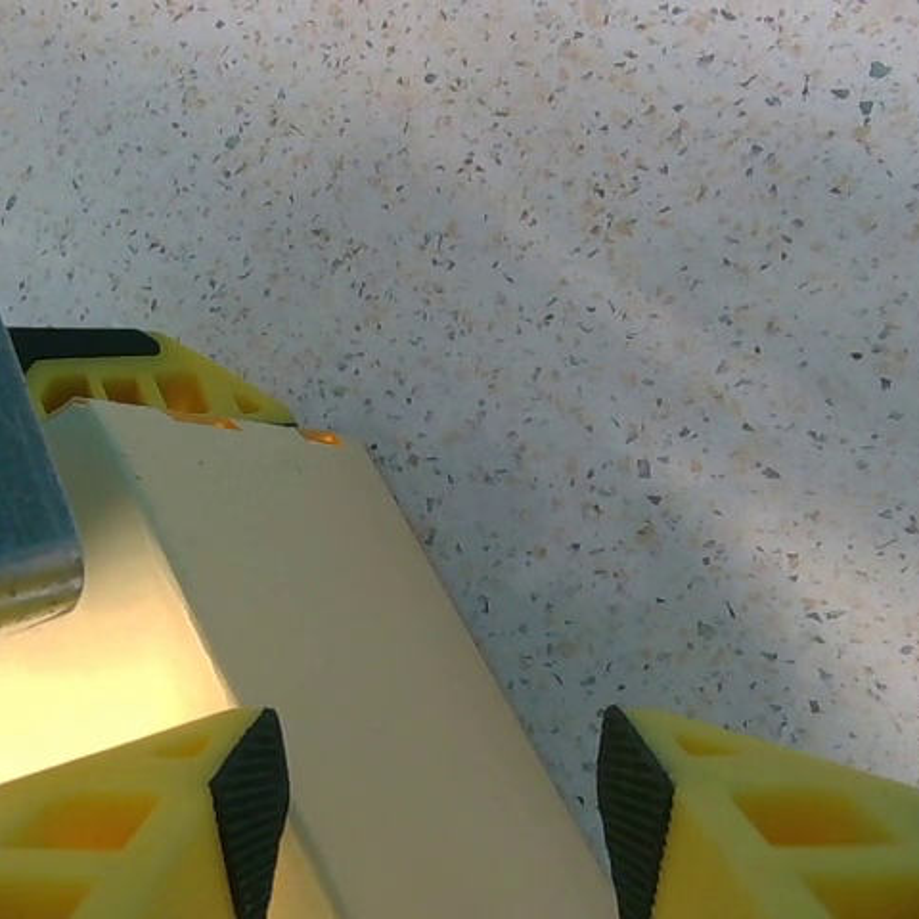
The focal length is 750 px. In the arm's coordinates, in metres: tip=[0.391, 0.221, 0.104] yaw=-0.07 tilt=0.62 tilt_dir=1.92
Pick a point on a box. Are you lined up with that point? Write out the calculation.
Box: pixel (358, 651)
Spot straight below the gripper: (550, 643)
Offset right in the image ≈ -0.026 m
Offset up in the image ≈ 0.005 m
Image right, in the arm's axes = (cos(yaw), sin(yaw)) = (cos(-0.07), sin(-0.07)) = (0.998, -0.070)
Image up, in the arm's axes = (-sin(yaw), cos(yaw)) = (0.070, 0.998)
Move = offset right * image right + offset up * image up = -0.026 * (0.998, -0.070) + 0.005 * (0.070, 0.998) = (-0.026, 0.007) m
New position = tip + move = (0.391, 0.221) + (-0.026, 0.007) = (0.365, 0.228) m
Distance to move = sqrt((-0.026)^2 + 0.007^2) = 0.027 m
Lined up (within 0.02 m)? 0.027 >= 0.02, so no
